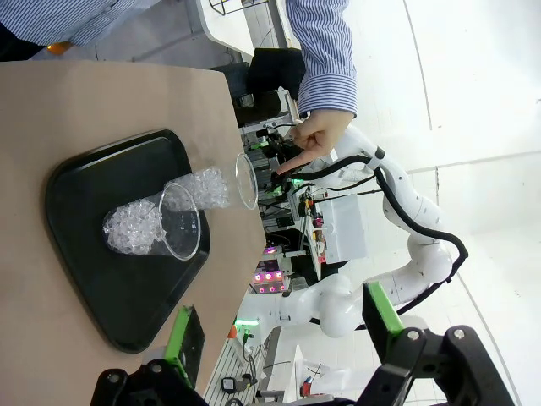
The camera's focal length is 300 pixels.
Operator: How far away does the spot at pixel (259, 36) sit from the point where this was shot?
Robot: 360 centimetres
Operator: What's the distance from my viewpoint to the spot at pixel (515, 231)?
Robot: 388 centimetres
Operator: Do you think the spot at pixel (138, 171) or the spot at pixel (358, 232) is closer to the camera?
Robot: the spot at pixel (138, 171)
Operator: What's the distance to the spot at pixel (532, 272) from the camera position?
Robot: 289 centimetres
